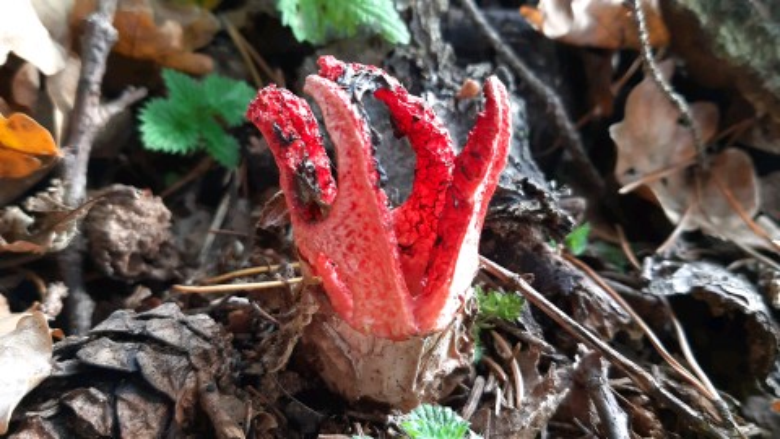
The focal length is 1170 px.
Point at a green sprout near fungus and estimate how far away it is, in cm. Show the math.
Position in the image: (197, 116)
Opposite edges: (142, 126), (246, 108)
Apparent span = sqrt((246 - 142)^2 + (126 - 108)^2) = 106 px
True span: about 2.8 cm
Distance = focal length * true span / apparent span = 1170 * 2.8 / 106 = 30.9 cm
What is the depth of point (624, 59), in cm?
34.1
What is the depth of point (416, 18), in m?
0.318
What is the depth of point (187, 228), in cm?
31.4
